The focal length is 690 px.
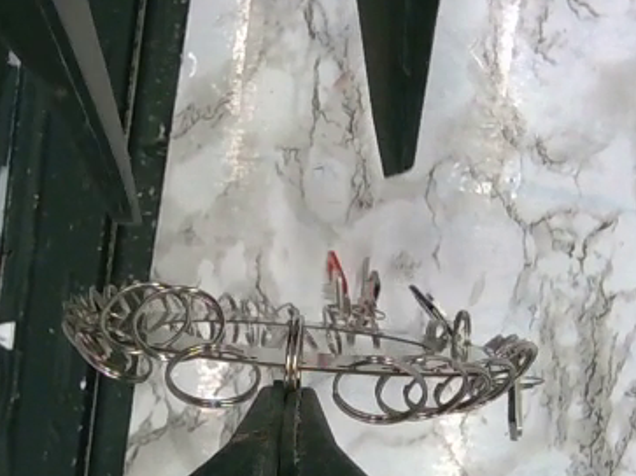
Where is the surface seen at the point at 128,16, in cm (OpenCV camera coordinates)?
(-10.7, -12.4, 40.1)

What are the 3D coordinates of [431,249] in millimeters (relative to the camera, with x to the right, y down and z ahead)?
(62, 7, 377)

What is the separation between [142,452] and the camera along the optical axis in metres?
0.392

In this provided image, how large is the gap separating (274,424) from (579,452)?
1.000 ft

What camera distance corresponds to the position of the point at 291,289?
0.385 m

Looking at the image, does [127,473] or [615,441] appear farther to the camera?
[127,473]

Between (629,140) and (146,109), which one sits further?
(146,109)

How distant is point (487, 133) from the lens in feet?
1.231

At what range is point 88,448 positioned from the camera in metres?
0.398

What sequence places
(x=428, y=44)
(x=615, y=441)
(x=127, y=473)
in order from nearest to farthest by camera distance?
(x=428, y=44), (x=615, y=441), (x=127, y=473)

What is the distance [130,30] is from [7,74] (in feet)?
0.247

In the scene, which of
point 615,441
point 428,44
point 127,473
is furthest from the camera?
point 127,473

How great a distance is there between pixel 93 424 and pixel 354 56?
0.259 m

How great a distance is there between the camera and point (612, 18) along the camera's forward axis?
370 millimetres

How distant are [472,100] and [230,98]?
132mm

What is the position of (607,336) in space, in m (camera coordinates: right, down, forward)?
(0.156, 0.053, 0.366)

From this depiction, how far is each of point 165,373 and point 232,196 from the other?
105 mm

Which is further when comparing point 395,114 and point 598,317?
point 598,317

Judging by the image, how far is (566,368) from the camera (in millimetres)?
368

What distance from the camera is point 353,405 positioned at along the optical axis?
1.249ft

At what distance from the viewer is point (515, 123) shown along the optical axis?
37.4 cm

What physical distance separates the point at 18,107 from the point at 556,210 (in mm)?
307

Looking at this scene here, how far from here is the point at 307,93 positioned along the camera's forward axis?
38.6 centimetres
